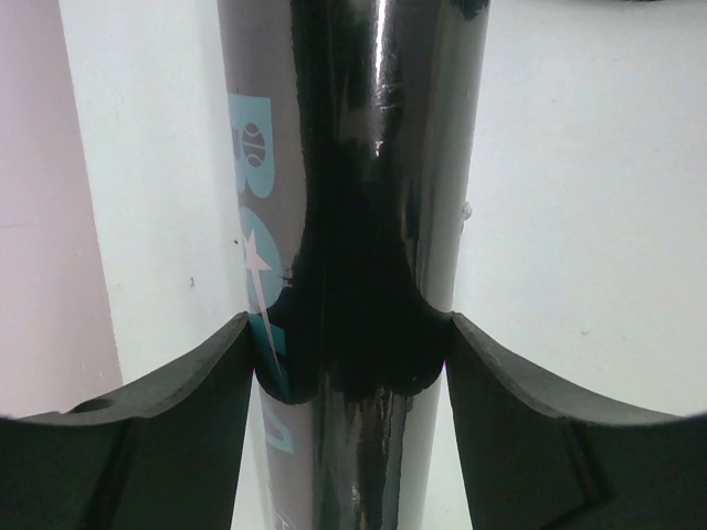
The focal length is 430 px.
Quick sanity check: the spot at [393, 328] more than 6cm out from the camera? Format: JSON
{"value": true}

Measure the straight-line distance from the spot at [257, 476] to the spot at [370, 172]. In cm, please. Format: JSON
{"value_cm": 28.6}

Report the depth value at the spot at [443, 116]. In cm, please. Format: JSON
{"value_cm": 9.7}

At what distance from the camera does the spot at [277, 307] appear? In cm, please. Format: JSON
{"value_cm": 11.4}

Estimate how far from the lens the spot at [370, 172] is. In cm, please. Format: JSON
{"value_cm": 9.4}

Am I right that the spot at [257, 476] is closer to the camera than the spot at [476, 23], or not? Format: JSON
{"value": false}

